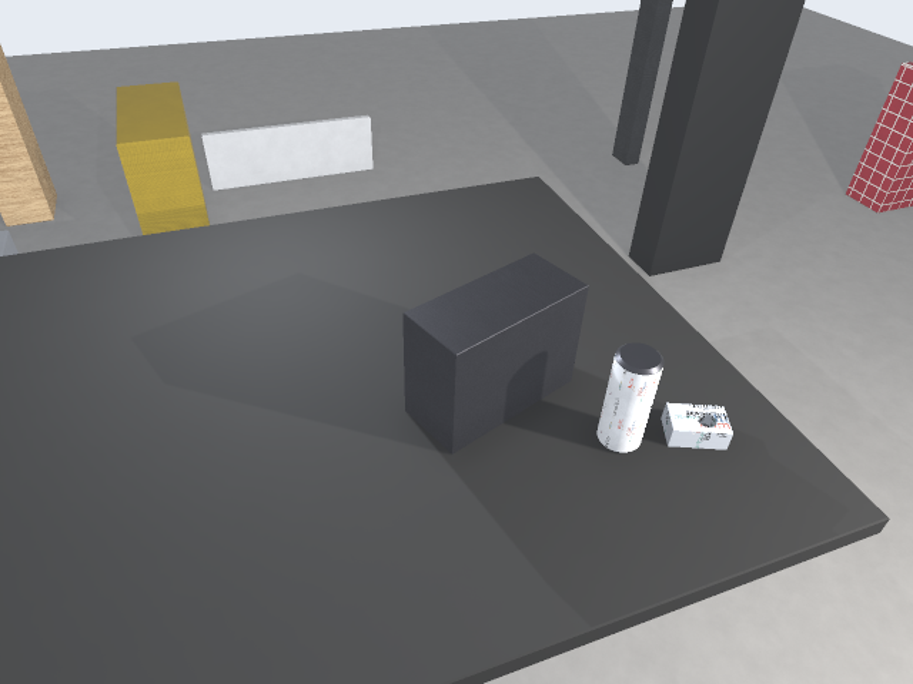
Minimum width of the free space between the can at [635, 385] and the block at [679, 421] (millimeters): 32mm
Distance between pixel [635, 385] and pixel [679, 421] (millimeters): 118mm
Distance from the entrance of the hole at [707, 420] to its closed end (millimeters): 17mm
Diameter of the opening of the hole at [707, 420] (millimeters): 23mm
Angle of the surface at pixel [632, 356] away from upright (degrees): 89 deg
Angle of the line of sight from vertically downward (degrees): 50 deg
